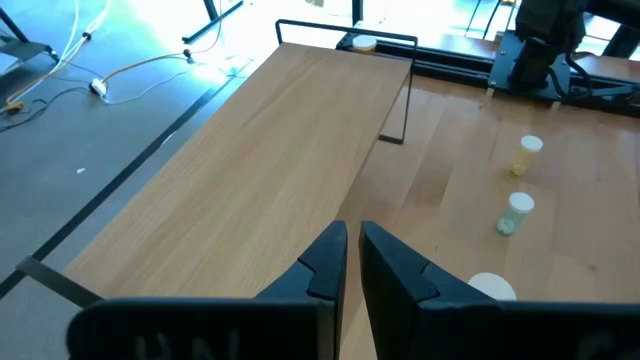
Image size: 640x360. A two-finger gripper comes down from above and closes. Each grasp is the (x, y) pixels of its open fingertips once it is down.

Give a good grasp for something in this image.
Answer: [[506, 150], [541, 164]]

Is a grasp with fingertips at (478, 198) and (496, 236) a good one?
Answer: No

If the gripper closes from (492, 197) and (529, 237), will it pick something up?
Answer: Yes

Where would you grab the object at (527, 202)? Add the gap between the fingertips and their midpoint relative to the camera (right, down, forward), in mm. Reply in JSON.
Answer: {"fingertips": [[493, 205], [532, 226]], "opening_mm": 48, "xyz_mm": [235, 41, 398]}

